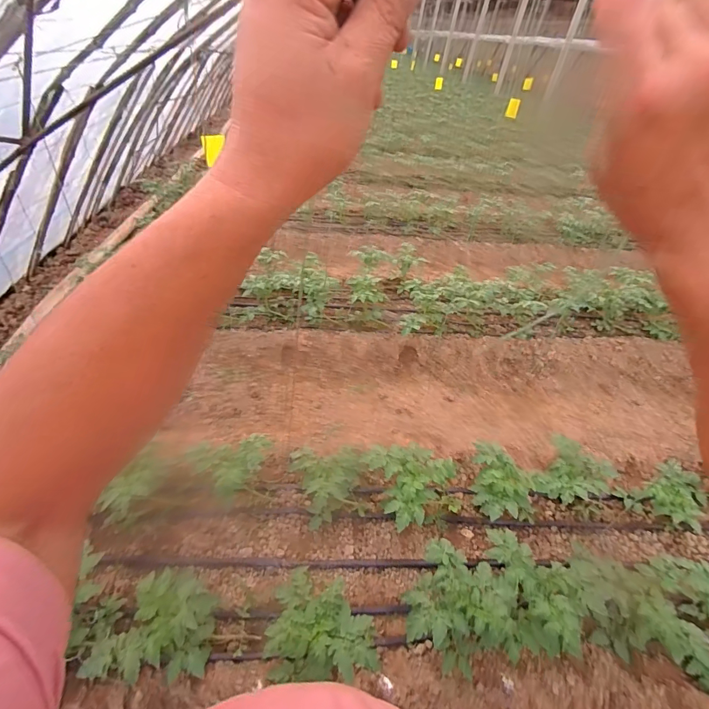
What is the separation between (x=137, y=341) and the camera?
215 millimetres

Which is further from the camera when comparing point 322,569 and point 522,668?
point 322,569

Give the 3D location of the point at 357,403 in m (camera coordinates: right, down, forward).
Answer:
(0.017, 0.286, 2.313)

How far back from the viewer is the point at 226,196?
0.192m

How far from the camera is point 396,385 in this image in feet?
8.026

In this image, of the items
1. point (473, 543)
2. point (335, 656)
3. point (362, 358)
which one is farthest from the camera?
point (362, 358)

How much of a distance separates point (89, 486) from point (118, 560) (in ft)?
5.050

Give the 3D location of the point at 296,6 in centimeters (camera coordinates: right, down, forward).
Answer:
(-2.4, -14.4, 16.4)

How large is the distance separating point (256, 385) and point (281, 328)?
0.465 meters

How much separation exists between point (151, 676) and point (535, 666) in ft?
3.860

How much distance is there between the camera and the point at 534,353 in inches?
104.01

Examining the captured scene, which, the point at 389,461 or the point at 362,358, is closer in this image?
the point at 389,461

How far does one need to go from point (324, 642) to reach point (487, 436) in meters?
1.451

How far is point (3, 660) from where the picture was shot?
0.592ft

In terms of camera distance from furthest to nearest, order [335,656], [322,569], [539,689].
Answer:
[322,569], [539,689], [335,656]

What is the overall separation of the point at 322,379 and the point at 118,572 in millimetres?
1357

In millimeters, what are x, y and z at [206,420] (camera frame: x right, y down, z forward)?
(-793, 354, 2113)

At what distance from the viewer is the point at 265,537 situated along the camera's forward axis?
1555 mm

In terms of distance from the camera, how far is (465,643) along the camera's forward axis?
1.266m

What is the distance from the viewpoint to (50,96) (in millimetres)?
1619

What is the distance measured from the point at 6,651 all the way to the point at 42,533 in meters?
0.058

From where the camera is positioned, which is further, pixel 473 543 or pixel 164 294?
pixel 473 543

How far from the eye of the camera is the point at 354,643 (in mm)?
1079
